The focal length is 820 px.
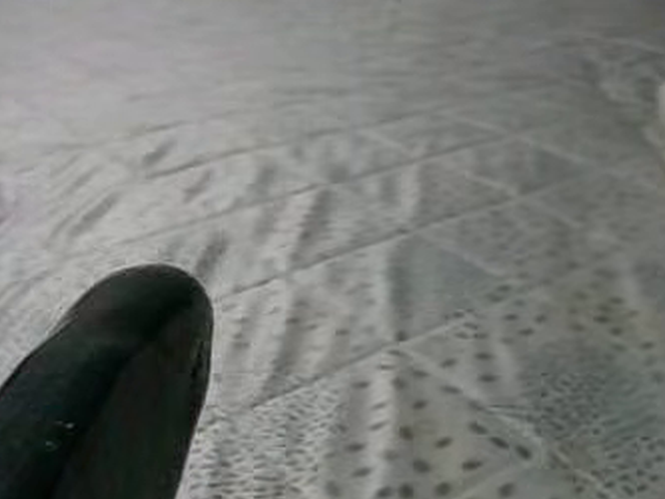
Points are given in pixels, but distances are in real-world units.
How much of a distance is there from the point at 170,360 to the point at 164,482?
0.01m

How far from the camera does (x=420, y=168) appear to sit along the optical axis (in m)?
0.63

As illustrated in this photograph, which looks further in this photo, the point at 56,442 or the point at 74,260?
the point at 74,260

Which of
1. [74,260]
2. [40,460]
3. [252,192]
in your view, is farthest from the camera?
[252,192]

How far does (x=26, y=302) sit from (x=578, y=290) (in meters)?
0.31

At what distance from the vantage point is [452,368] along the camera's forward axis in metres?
0.39

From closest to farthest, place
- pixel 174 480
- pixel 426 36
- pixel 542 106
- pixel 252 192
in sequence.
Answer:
pixel 174 480
pixel 252 192
pixel 542 106
pixel 426 36

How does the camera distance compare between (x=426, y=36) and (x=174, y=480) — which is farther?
(x=426, y=36)

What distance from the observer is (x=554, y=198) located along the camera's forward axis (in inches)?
22.58

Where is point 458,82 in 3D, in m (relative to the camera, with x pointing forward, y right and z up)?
(0.830, 0.129, 0.170)

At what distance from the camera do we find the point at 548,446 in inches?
13.36

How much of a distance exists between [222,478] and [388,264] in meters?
0.19

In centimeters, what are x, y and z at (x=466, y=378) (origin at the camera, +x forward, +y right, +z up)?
(38.4, 6.4, -6.2)

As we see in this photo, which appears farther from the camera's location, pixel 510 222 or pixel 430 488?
pixel 510 222

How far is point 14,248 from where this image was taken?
1.733ft

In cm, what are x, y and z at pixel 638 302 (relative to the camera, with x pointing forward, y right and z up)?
(44.5, 17.2, -3.0)

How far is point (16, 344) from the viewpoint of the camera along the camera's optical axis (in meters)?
0.43

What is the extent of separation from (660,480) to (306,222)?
294 millimetres

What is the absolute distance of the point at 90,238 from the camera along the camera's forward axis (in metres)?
0.54

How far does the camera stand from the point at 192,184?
24.08 inches

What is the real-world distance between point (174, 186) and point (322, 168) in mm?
110

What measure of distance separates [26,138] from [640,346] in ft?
1.74

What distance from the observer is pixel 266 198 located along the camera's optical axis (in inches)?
23.03
